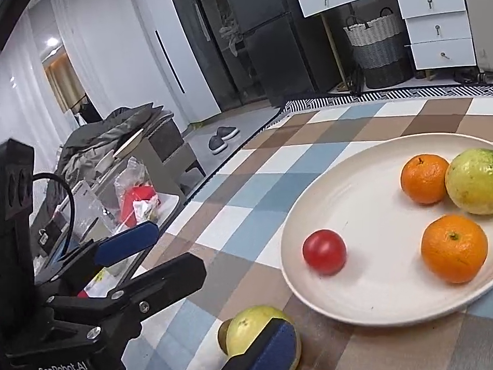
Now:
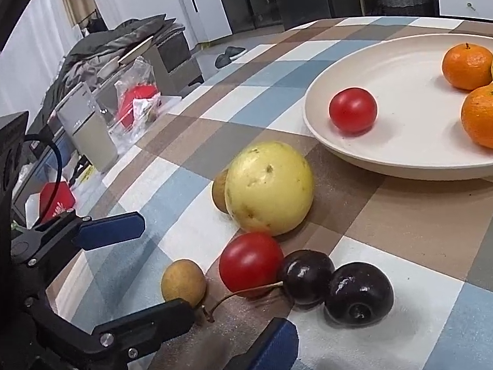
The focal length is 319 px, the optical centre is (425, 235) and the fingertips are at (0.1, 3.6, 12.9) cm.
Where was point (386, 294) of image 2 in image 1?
out of view
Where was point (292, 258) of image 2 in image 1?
out of view
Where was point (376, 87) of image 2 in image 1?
[342, 214]
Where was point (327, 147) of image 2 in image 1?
[303, 302]
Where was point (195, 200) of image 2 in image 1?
[204, 339]
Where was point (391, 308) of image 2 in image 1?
out of view
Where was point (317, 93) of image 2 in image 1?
[291, 230]
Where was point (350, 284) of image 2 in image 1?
out of view
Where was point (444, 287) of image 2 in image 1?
out of view
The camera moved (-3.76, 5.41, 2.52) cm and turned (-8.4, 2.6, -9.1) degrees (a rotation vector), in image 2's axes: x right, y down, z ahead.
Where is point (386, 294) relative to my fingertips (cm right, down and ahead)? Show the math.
In image 1: out of view, so can't triangulate
Estimated depth ≈ 13.4 cm
Right of the camera = (x - centre x) · depth / focal length = (386 - 425) · 13.4 / 319 = -1.6 cm
Down from the camera = (y - centre y) · depth / focal length = (294 - 235) · 13.4 / 319 = 2.5 cm
From the fingertips = (right, down, depth) - fingertips = (-1.6, 2.5, 13.4) - (0.1, 3.6, 12.9) = (-1.7, -1.1, 0.5) cm
Between the fingers? maybe
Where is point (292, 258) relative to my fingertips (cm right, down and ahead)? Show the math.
In image 1: out of view, so can't triangulate
Estimated depth ≈ 13.8 cm
Right of the camera ≈ -6.2 cm
Down from the camera ≈ 1.1 cm
From the fingertips = (right, down, depth) - fingertips = (-6.2, 1.1, 13.8) - (0.1, 3.6, 12.9) = (-6.3, -2.5, 0.9) cm
Between the fingers? no
